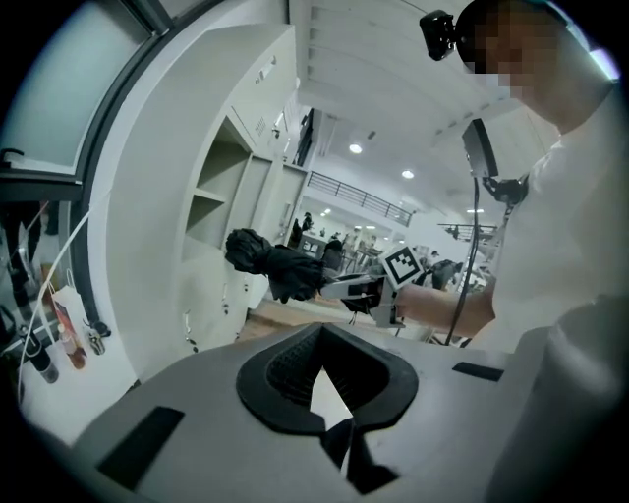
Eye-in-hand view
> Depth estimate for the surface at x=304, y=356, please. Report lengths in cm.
Roughly 8.1 centimetres
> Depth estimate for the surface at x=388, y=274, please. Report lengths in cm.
Roughly 23.6 centimetres
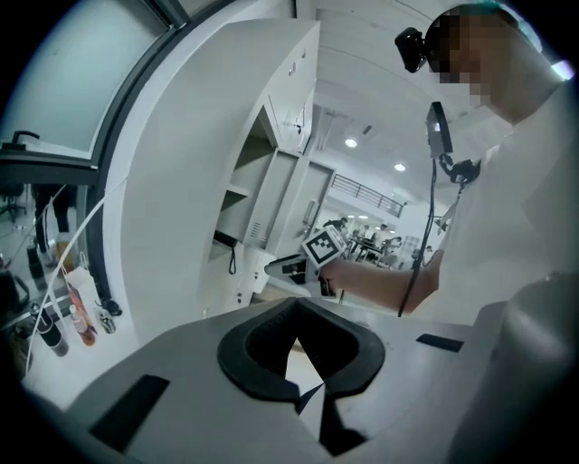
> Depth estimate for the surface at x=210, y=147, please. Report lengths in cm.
Roughly 24.6 centimetres
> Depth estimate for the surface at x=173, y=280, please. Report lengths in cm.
Roughly 29.2 centimetres
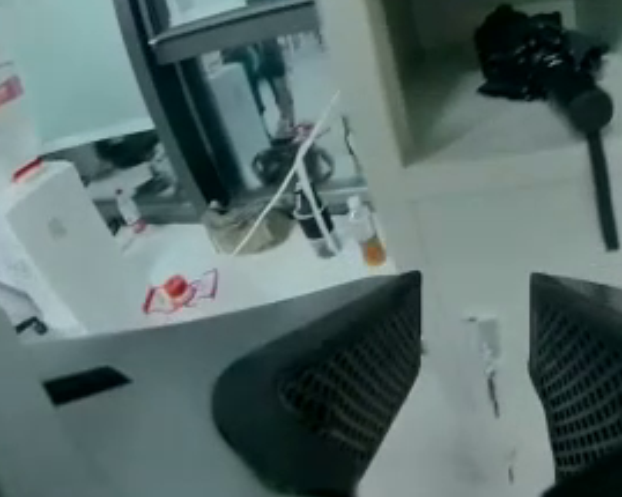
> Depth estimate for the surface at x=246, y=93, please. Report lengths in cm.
Roughly 116.7 centimetres
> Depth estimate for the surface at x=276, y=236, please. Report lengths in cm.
Roughly 127.6 centimetres
